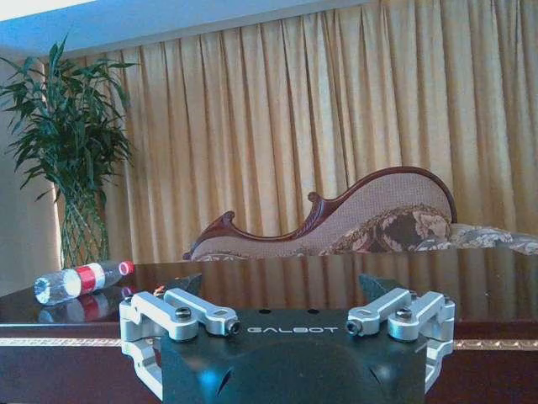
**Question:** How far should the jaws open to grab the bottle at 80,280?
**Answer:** It's about 58 millimetres across.

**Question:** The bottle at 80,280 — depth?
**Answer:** It's roughly 675 millimetres from the lens.

